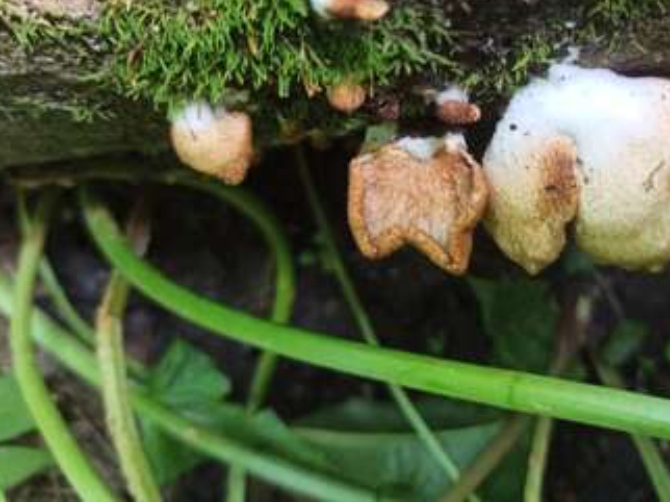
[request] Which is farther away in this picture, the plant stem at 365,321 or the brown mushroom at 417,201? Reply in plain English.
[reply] Of the plant stem at 365,321 and the brown mushroom at 417,201, the camera is farther from the plant stem.
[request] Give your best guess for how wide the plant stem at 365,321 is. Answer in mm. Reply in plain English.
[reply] The plant stem at 365,321 has a width of 3 mm.
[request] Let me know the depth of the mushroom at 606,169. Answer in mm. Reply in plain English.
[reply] The distance between the lens and the mushroom at 606,169 is 267 mm.
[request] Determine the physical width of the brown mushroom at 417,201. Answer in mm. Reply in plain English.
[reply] The real width of the brown mushroom at 417,201 is roughly 23 mm.
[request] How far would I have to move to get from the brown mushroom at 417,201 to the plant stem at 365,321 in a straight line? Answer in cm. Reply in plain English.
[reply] The actual distance between the brown mushroom at 417,201 and the plant stem at 365,321 is close to 6.9 cm.
